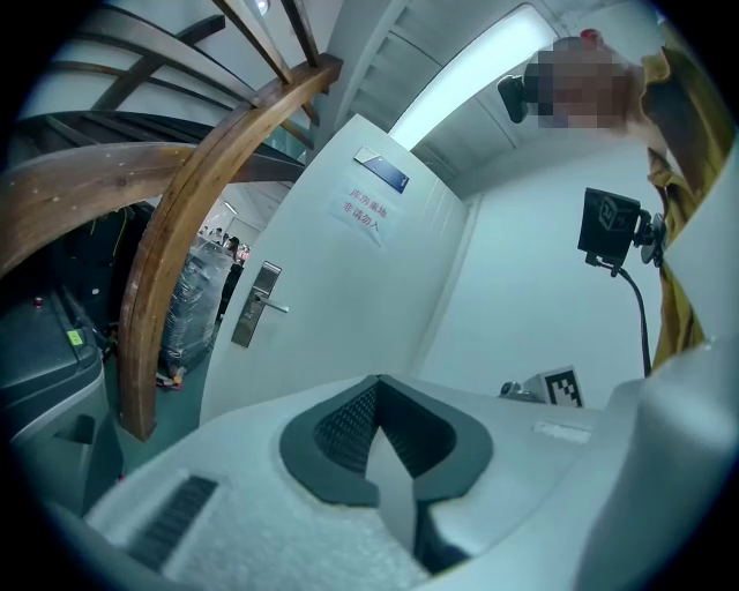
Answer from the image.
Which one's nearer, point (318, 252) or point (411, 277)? Comparing point (318, 252) and point (411, 277), the smaller distance from the camera belongs to point (318, 252).
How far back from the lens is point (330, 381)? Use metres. The camera sees point (330, 381) at a depth of 0.718 meters.
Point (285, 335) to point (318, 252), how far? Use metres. The direct distance between point (285, 335) and point (318, 252) works out to 0.355 meters.
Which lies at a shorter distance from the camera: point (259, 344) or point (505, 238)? From the camera's viewpoint, the closer of point (259, 344) and point (505, 238) is point (259, 344).
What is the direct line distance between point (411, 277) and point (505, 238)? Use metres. Taking depth into account, point (411, 277) and point (505, 238) are 0.530 meters apart.
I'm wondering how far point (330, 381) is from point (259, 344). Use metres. Straight-line distance, point (259, 344) to point (330, 381): 0.343 meters.
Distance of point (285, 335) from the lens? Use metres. Seen from the camera, point (285, 335) lies at a depth of 0.637 meters.
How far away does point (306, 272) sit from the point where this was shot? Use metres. The estimated depth of point (306, 272) from the camera is 0.658 meters.
